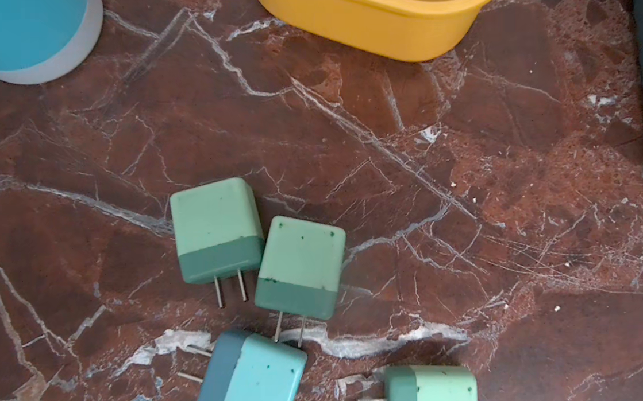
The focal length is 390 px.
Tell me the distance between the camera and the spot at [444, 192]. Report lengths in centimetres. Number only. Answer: 22.9
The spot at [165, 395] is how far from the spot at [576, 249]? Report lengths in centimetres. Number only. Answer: 25.0
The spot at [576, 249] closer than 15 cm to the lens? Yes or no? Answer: No
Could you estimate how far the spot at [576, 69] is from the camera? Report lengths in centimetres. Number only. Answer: 23.7
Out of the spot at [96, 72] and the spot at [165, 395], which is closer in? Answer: spot at [165, 395]
